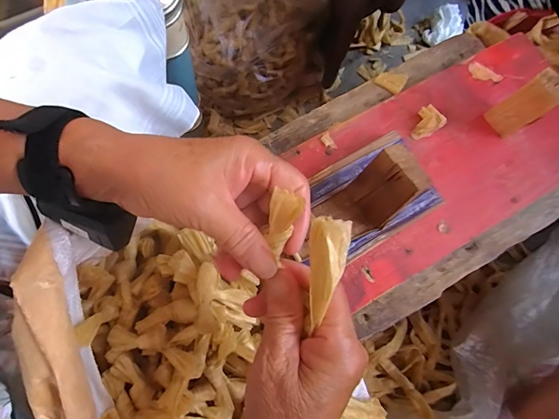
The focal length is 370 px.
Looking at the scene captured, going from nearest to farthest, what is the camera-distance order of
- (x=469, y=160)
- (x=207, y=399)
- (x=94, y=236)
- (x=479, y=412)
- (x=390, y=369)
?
1. (x=94, y=236)
2. (x=207, y=399)
3. (x=469, y=160)
4. (x=479, y=412)
5. (x=390, y=369)

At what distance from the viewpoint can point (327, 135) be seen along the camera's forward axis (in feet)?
1.263

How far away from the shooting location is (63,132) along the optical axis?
203 millimetres

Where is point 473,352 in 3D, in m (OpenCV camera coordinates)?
(0.327, 0.242, 0.650)

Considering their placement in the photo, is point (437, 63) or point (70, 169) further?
point (437, 63)

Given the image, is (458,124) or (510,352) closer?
(458,124)

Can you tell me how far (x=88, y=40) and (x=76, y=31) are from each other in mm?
14

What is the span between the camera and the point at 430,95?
0.409m

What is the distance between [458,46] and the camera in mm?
448

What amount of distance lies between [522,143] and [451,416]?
0.419 metres

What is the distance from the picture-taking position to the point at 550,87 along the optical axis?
342mm

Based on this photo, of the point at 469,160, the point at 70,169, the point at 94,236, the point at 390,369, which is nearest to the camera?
the point at 70,169

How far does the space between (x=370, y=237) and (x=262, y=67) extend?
0.515 meters

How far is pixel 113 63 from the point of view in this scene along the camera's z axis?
14.24 inches

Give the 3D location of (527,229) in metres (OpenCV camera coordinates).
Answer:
(0.251, 0.021, 0.395)

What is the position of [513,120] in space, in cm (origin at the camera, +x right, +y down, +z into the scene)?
(23.1, -8.8, 38.4)

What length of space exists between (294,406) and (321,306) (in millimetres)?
54

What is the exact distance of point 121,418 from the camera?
0.299 meters

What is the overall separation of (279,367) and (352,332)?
4.5cm

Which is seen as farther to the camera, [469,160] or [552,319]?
[552,319]

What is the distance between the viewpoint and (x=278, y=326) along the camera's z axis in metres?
0.216

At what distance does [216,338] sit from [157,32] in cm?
36.3

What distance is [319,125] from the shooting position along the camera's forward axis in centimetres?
40.3
